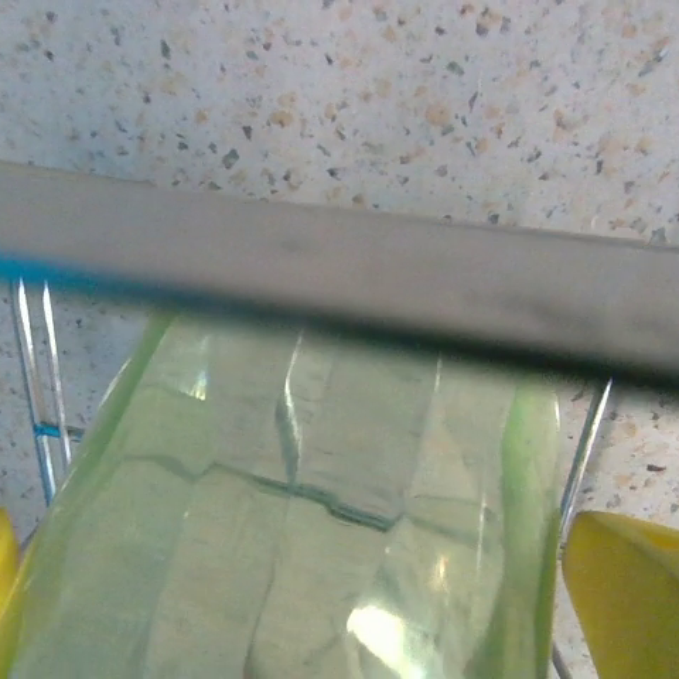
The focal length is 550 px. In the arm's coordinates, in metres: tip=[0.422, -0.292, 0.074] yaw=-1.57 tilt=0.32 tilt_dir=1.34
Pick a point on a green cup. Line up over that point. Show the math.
Green cup: pixel (293, 468)
Going straight down, the gripper lands at: (357, 388)
Offset right in the picture ~ -0.013 m
Offset up in the picture ~ -0.019 m
Picture right, in the arm's axes = (cos(yaw), sin(yaw)) = (cos(-1.57), sin(-1.57)) = (0.001, -1.000)
Picture up, in the arm's axes = (-sin(yaw), cos(yaw)) = (1.000, 0.001)
Move = offset right * picture right + offset up * picture up = -0.013 * (0.001, -1.000) + (-0.019) * (1.000, 0.001) = (-0.019, 0.013) m
New position = tip + move = (0.422, -0.292) + (-0.019, 0.013) = (0.403, -0.279) m
Distance to move = sqrt((-0.019)**2 + 0.013**2) = 0.023 m
Lined up before the move (within 0.02 m)? 0.023 >= 0.02, so no
